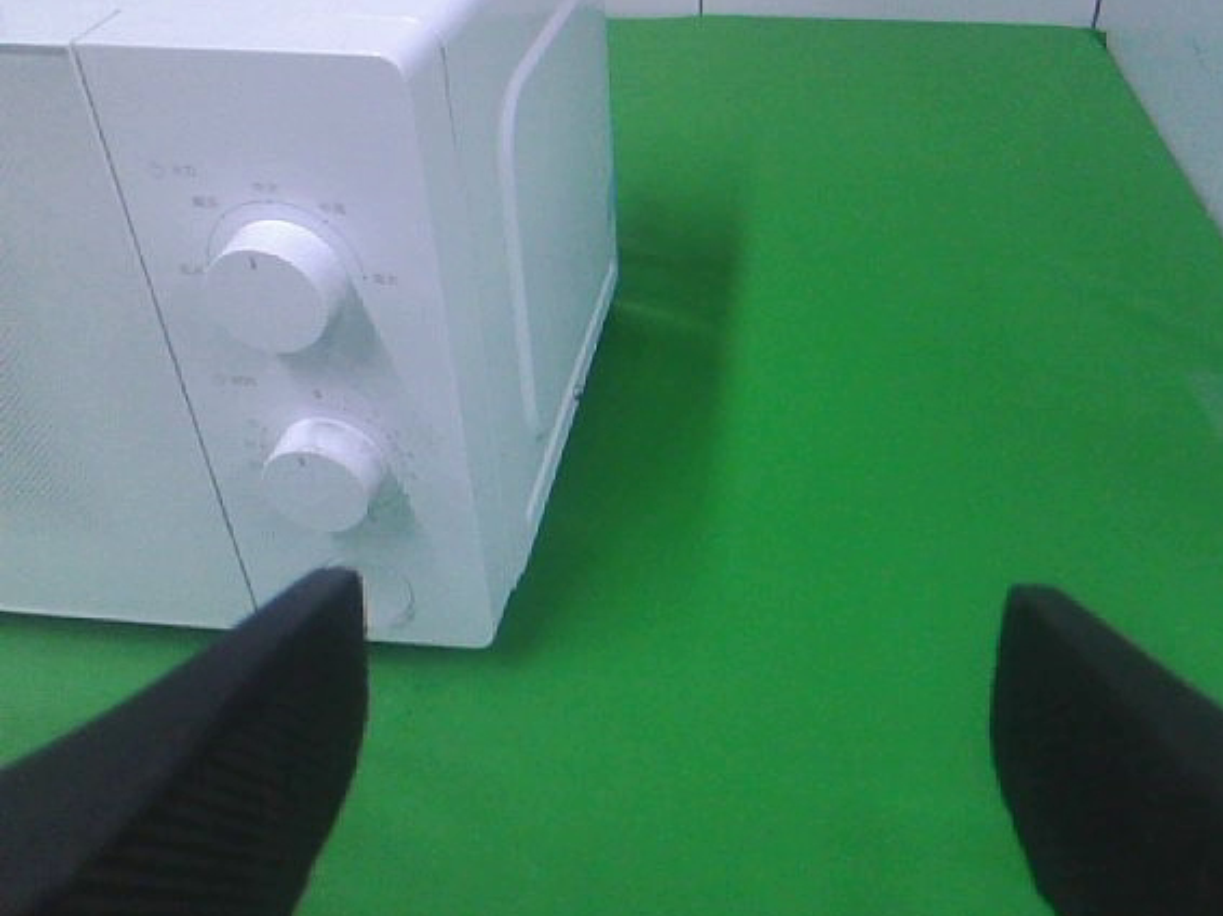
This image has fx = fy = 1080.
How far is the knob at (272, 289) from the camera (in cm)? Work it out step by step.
Actual size ~ 3.9 cm
Endpoints: (235, 337), (316, 236)
Apparent size = sqrt((316 - 235)**2 + (337 - 236)**2) = 129 px
Depth = focal length * actual size / apparent size = 1080 * 3.9 / 129 = 32.7 cm
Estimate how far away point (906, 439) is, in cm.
53.6
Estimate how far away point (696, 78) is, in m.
0.911
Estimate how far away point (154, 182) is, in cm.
31.4
